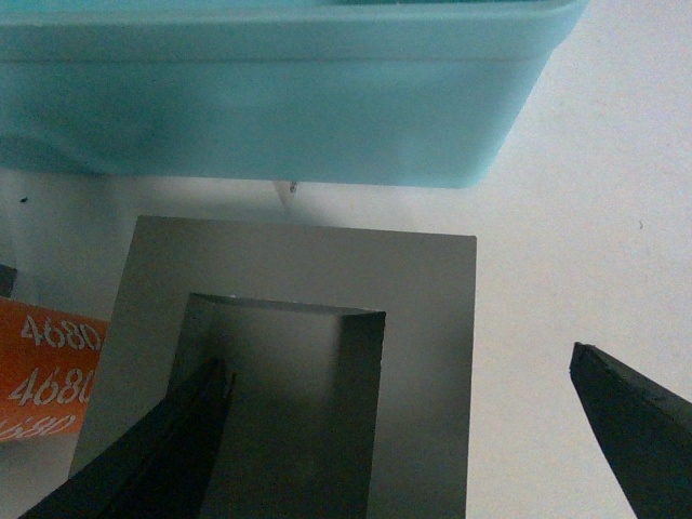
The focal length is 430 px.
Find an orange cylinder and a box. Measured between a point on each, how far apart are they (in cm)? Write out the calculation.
Orange cylinder: pixel (49, 346), depth: about 13.6 cm
Box: pixel (320, 91), depth: about 12.0 cm
Offset in the image plane: about 11.5 cm
Depth offset = 13.6 - 12.0 = 1.6 cm
Distance = sqrt(offset in the image plane^2 + depth offset^2) = sqrt(11.5^2 + 1.6^2) = 11.6 cm
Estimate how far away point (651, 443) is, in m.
0.08
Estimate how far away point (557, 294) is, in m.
0.17
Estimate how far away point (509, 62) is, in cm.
10.0
